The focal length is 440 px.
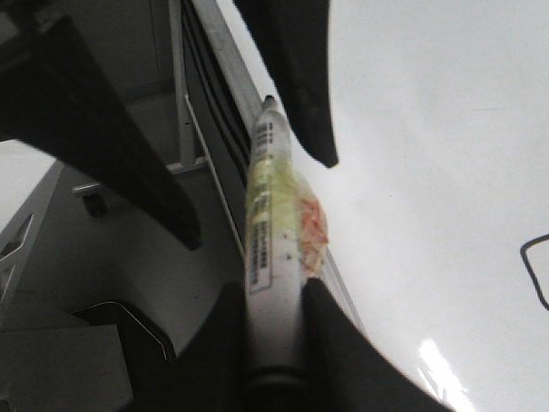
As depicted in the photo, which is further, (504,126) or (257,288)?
(504,126)

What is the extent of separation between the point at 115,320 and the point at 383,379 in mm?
1032

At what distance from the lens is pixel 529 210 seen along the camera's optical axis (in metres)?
0.246

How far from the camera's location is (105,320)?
3.307ft

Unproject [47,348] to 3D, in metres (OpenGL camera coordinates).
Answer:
(-0.348, -0.219, -0.694)

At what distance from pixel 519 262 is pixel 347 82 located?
153 mm

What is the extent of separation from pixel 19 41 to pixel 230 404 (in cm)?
7.6

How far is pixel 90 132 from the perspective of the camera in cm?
10.0

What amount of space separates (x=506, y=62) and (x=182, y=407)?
0.271 metres

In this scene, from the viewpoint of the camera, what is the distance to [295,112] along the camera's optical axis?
0.436ft

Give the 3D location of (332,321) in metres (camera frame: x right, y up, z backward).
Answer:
(0.012, -0.024, -0.092)

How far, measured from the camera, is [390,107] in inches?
11.27

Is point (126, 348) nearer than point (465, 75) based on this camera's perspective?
No

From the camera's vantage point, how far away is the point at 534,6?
25.9 centimetres

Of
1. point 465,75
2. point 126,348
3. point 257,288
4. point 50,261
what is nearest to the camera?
point 257,288

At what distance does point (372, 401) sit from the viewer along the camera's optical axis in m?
0.066

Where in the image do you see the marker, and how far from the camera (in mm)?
[269, 259], 109 mm

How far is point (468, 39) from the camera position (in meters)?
0.272
